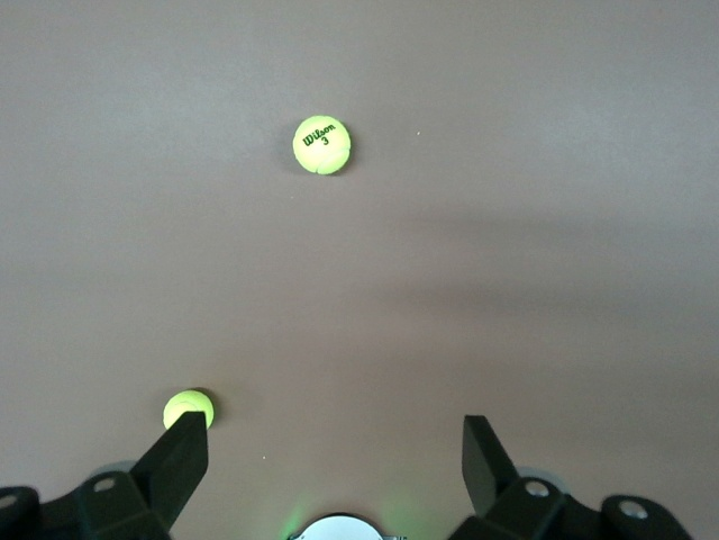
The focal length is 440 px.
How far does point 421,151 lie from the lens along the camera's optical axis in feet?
1.843

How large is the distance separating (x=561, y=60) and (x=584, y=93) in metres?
0.052

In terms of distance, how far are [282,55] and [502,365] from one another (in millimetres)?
514

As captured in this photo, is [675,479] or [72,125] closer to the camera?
[72,125]

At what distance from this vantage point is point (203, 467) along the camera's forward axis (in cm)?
15.4

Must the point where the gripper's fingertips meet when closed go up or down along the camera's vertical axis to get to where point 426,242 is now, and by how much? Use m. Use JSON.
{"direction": "up", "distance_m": 0.106}

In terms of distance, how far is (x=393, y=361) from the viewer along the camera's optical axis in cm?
63.4

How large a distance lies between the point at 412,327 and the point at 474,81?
33.4 centimetres

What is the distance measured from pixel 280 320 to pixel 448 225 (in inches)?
10.55

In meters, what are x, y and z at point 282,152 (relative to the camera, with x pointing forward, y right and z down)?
(0.560, -0.104, -0.158)

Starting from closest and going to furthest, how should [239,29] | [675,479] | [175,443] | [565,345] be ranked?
[175,443] → [239,29] → [565,345] → [675,479]

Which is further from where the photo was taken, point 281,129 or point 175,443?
point 281,129

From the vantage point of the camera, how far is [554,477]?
686mm

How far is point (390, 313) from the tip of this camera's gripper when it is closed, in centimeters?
45.4

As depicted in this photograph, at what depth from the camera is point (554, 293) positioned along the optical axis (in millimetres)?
611

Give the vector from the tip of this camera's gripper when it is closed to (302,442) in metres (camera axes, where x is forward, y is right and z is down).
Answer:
(0.502, -0.082, 0.195)

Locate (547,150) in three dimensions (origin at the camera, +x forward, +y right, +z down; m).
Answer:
(0.563, 0.240, -0.162)

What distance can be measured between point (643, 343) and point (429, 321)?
0.318m

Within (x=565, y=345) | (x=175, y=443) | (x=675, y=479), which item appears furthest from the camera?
(x=675, y=479)

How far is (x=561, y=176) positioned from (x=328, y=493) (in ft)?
1.918

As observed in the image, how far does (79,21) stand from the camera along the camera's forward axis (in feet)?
1.707

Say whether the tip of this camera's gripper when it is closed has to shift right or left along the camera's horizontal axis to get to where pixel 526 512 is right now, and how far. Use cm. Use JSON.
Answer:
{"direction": "right", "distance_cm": 4.7}

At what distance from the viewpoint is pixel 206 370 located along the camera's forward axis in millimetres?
635

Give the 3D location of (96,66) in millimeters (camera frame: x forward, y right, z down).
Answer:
(533, -330, -256)

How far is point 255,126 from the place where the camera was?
0.552 meters

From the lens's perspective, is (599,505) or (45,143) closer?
(45,143)

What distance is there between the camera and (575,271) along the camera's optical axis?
0.604 m
